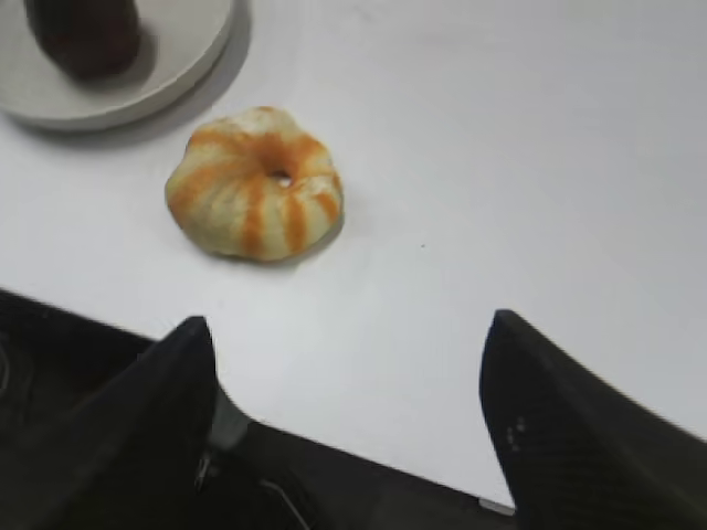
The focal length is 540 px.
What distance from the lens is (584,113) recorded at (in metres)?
0.375

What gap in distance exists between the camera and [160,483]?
0.291ft

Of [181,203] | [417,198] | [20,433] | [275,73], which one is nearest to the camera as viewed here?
[181,203]

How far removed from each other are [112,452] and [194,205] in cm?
25.2

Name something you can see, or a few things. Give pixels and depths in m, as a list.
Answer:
- orange-striped pumpkin-like fruit (256, 182): 0.320 m
- apple (83, 34): 0.356 m

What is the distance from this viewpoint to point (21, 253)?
13.97 inches

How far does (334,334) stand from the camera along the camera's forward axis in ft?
1.063

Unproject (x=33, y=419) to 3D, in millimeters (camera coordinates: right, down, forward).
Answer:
(-626, 339, 1062)

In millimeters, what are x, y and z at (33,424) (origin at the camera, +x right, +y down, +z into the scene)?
(-624, 349, 1059)

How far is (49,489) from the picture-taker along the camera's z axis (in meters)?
0.061

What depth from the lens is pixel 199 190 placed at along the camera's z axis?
310 millimetres

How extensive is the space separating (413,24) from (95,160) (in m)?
0.251

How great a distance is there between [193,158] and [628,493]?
0.975 ft

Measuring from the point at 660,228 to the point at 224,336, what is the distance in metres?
0.277

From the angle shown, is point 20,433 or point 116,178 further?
point 20,433

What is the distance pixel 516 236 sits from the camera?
34.3cm

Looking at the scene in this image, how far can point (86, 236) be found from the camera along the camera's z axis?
35.7 centimetres
